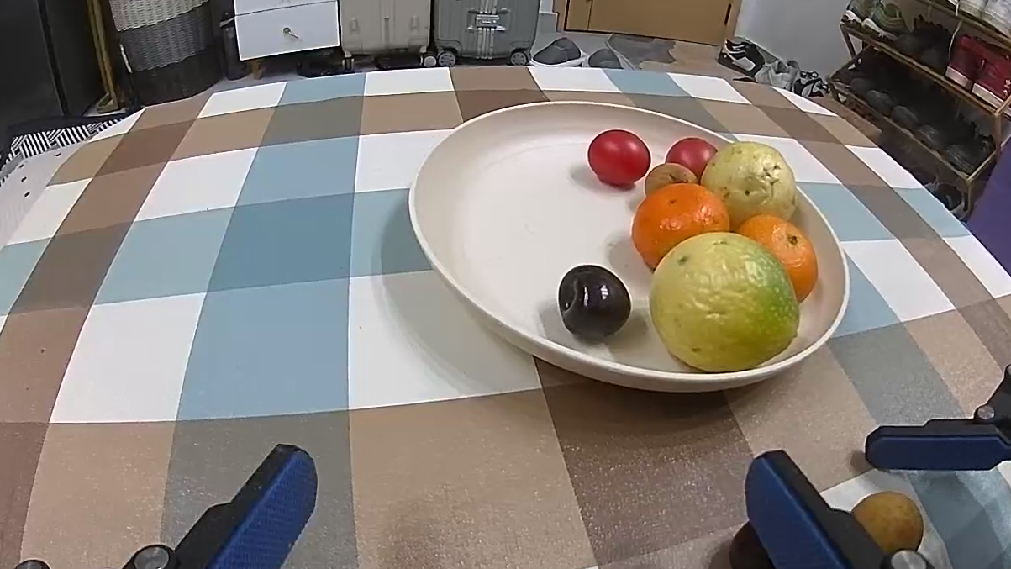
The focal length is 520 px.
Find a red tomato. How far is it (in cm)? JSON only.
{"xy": [617, 155], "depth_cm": 24.9}
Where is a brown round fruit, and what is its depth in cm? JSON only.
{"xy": [663, 170], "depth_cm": 23.9}
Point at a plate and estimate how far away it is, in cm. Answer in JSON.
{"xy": [509, 208], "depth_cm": 24.1}
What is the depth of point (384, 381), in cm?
17.0
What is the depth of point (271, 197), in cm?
23.9
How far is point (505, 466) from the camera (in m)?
0.152
